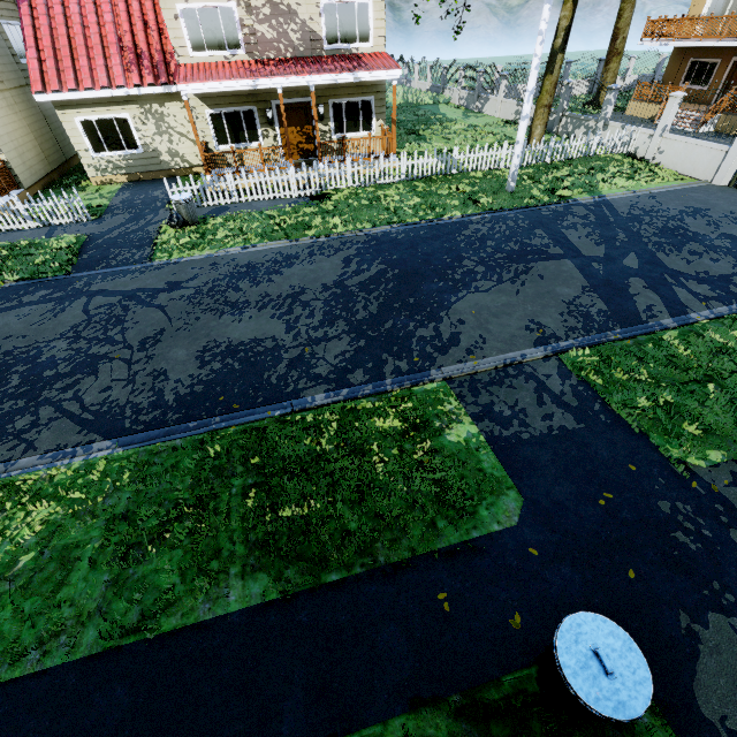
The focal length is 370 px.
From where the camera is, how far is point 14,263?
1075 cm

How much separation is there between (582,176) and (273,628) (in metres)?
18.1

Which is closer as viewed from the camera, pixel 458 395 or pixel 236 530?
pixel 236 530

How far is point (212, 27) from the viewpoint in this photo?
1328cm

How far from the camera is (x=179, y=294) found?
9.30 meters

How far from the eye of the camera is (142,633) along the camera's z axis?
12.7 ft

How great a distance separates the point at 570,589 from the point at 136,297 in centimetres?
1046

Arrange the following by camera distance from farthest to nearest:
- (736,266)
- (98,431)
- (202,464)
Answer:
(736,266), (98,431), (202,464)

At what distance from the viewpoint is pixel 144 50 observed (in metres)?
14.1

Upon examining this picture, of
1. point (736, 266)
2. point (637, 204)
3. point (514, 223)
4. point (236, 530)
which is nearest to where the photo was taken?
point (236, 530)

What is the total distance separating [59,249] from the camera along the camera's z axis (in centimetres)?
1149

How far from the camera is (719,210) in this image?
39.4ft

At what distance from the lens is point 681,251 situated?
393 inches

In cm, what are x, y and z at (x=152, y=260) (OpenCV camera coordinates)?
(-636, -317, 1085)

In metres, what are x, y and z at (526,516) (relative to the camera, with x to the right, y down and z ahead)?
(1.99, 1.86, 4.62)

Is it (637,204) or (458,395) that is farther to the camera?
(637,204)

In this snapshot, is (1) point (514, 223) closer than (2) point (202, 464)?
No

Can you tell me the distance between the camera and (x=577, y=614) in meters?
3.08

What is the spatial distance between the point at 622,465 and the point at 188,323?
8570mm

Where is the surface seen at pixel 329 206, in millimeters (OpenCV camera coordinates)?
(-1373, -5759, 13117)

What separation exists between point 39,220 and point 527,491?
17572 millimetres

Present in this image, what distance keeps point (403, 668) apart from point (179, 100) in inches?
772

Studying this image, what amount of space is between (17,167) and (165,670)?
1951 centimetres
